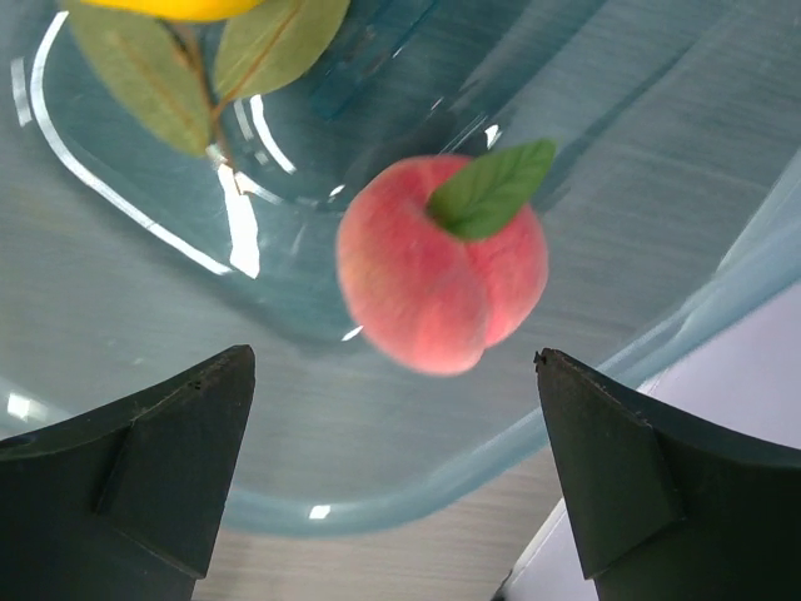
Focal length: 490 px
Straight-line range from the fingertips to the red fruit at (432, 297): 0.022 metres.
